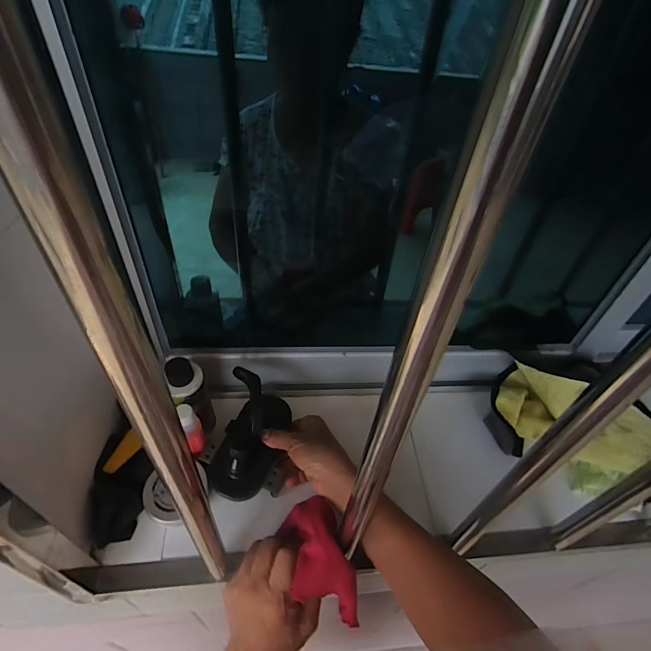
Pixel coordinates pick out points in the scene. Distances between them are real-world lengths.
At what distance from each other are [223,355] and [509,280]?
1.815 ft

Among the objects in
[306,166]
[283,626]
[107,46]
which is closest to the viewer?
[283,626]

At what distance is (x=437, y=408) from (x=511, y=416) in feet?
0.35

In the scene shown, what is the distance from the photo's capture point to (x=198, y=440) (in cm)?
40.7

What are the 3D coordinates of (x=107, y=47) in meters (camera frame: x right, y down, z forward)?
(-0.247, -0.315, 0.413)

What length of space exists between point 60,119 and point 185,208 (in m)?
2.39

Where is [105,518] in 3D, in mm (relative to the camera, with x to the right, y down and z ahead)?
(-226, 198, 375)

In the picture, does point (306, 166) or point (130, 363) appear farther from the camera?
point (306, 166)

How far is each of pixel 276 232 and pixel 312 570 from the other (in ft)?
2.04

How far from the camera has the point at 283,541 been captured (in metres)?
0.36

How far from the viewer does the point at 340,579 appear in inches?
12.97

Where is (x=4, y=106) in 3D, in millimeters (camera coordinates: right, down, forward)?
(-74, -51, 84)

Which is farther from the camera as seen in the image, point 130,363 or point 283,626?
point 283,626

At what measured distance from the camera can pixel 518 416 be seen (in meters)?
0.49

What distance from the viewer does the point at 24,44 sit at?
82mm

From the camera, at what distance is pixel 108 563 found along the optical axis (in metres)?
0.37

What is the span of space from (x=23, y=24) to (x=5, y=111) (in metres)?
0.02

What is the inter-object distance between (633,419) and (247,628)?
1.630ft

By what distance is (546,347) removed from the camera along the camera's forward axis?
535 millimetres

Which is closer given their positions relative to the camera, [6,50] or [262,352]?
[6,50]

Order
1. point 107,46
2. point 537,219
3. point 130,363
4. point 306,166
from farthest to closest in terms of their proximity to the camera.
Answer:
point 306,166, point 537,219, point 107,46, point 130,363

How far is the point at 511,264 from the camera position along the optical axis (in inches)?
27.22

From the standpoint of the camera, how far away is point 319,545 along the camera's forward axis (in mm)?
332
